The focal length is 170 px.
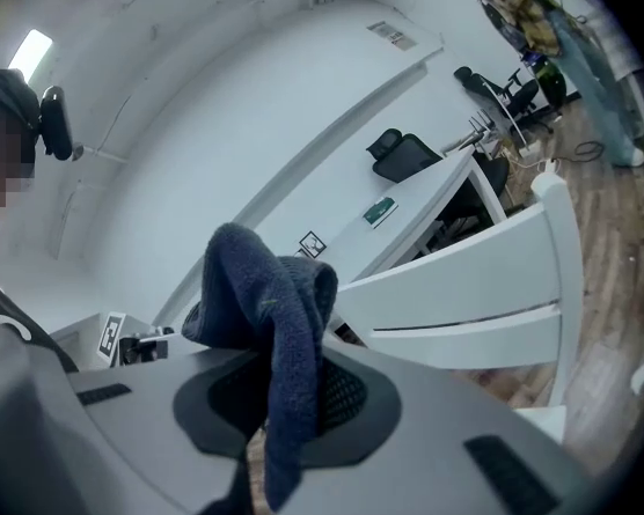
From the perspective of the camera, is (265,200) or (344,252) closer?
(344,252)

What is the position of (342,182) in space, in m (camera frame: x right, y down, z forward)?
(0.187, -0.655, 1.471)

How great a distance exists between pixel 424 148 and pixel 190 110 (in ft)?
7.109

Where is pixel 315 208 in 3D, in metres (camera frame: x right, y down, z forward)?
(-0.050, -0.420, 1.484)

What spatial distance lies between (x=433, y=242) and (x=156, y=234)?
267.9 centimetres

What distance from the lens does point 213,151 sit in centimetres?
121.4

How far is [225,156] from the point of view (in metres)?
1.235

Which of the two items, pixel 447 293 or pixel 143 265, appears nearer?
pixel 447 293

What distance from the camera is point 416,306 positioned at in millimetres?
206

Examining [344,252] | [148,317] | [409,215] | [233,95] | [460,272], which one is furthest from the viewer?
[148,317]

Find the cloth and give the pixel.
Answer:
(269, 317)

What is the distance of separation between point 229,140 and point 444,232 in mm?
2131

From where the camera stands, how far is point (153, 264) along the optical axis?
1.296 m

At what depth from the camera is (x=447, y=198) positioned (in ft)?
1.801

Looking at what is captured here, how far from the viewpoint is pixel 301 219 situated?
58.56 inches

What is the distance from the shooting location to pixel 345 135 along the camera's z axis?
4.650 feet

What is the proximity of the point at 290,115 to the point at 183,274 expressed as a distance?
1.743 meters

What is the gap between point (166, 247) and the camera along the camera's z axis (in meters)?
1.290
